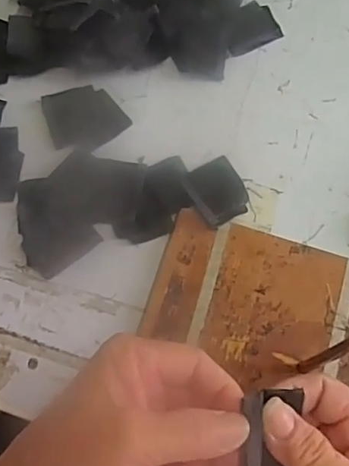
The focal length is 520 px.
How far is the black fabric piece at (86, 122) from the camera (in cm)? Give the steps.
Edges: (44, 118), (130, 118)
Actual span ~ 7.6 cm
Apparent span = 130 - 44 = 86 px
Depth = focal length * actual span / apparent span = 520 * 7.6 / 86 = 46.0 cm
